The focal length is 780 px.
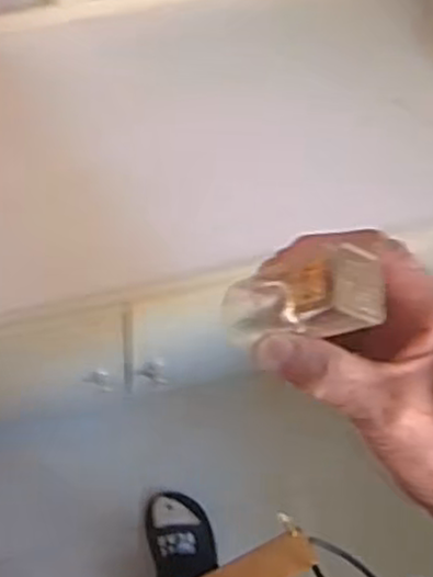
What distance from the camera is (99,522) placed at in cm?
127.3

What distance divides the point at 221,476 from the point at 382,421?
1024mm

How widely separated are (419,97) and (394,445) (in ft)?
1.064

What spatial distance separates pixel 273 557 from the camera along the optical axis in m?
0.547

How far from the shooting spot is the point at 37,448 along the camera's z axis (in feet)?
4.076

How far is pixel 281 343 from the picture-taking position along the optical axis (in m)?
0.336

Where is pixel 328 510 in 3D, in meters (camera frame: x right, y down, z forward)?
(0.188, 0.373, 1.294)

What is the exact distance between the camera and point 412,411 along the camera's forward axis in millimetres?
333

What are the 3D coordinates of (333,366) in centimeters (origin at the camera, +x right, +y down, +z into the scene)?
(4.9, 3.4, 33.1)

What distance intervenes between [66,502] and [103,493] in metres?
0.066

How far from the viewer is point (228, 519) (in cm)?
131.2

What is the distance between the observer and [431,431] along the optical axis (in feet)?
1.094

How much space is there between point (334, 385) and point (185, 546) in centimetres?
102.2

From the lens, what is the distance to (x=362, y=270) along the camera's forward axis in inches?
12.88

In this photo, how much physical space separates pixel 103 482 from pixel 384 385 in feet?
3.374

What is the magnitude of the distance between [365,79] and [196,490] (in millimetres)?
892

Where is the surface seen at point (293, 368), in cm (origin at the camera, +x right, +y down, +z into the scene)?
(3.3, 3.5, 33.6)

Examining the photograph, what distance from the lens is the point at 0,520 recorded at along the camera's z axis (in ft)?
3.970
